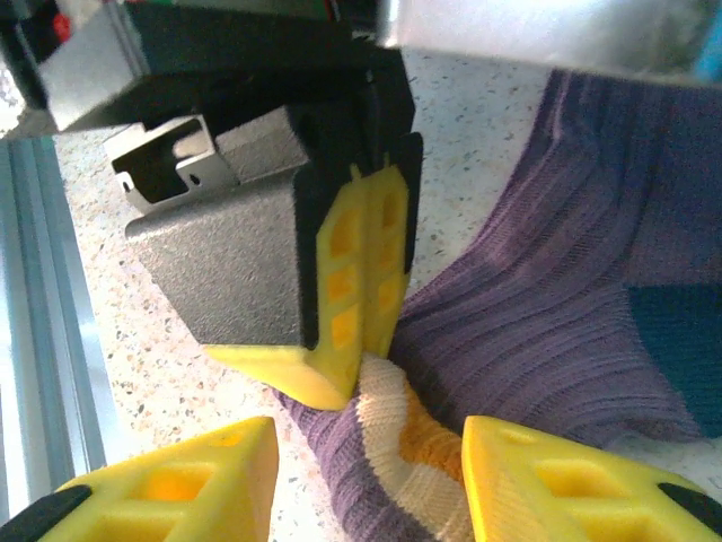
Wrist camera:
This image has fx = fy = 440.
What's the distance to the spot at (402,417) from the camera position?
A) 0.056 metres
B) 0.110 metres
B
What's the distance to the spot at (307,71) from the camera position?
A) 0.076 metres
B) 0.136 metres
A
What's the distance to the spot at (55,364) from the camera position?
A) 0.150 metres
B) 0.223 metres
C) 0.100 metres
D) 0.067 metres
B
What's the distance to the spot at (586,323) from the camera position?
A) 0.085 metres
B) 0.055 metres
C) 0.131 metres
C
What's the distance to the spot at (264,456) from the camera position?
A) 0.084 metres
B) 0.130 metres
A
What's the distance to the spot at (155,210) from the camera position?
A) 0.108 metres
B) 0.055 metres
A
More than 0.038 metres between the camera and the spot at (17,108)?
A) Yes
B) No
A
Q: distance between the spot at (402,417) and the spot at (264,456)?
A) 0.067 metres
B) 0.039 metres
B
